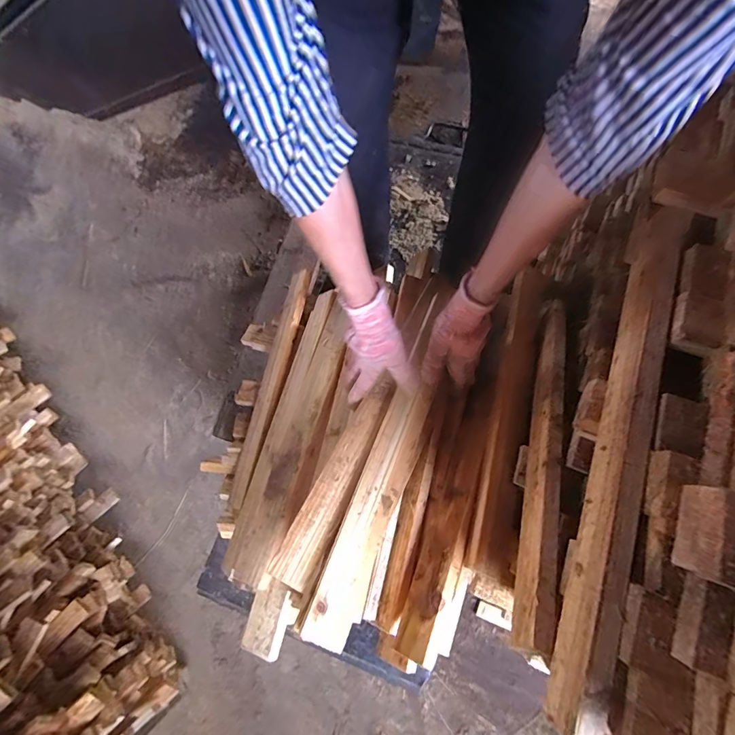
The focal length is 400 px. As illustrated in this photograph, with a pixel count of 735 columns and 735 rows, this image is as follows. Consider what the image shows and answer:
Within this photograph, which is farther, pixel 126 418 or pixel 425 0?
pixel 126 418

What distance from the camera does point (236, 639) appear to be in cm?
145.0

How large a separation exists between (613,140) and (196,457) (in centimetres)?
169.4

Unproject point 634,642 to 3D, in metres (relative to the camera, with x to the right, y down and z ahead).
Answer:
(0.184, 0.190, 0.273)

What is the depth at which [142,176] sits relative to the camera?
6.668ft

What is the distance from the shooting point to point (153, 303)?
182.4cm

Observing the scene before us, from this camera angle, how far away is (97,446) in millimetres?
1681

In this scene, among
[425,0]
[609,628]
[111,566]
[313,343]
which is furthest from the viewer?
[111,566]

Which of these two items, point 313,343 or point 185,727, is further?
point 185,727

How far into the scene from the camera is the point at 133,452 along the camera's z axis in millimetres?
1655

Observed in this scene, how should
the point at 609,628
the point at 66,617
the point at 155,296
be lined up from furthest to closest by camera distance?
the point at 155,296, the point at 66,617, the point at 609,628

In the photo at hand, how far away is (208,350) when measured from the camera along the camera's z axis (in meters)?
1.736

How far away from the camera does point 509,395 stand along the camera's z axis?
58.4 cm

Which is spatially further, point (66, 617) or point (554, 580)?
point (66, 617)

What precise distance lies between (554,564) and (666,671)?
0.134 meters

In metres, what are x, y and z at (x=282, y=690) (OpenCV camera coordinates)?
(-0.298, 1.139, 1.396)

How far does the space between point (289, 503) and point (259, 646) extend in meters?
0.185

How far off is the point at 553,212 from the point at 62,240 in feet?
7.900

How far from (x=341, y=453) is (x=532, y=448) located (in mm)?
249

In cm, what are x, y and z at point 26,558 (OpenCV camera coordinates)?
(-91.2, 51.2, 105.9)

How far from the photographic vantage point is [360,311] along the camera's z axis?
45.7 cm

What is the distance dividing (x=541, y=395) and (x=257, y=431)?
502 mm

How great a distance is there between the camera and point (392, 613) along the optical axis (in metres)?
0.505
